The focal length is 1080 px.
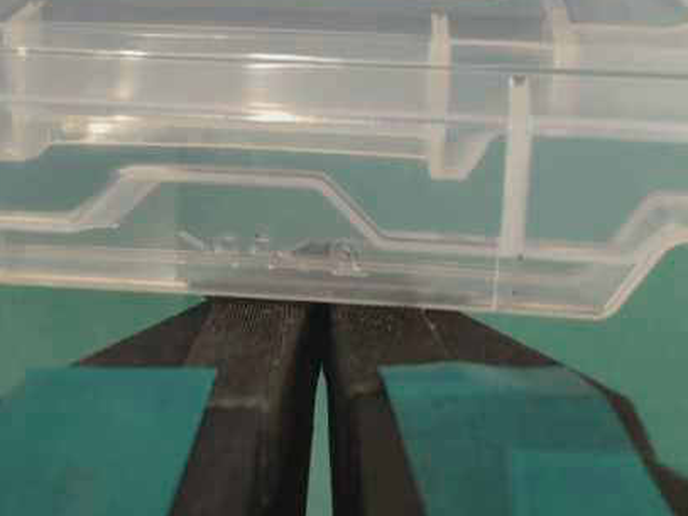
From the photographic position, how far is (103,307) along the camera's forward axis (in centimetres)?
37.1

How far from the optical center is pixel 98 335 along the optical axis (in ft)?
1.236

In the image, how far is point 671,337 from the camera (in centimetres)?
37.1

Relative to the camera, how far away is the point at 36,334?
1.243 ft

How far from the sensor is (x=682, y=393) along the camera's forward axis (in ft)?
1.246
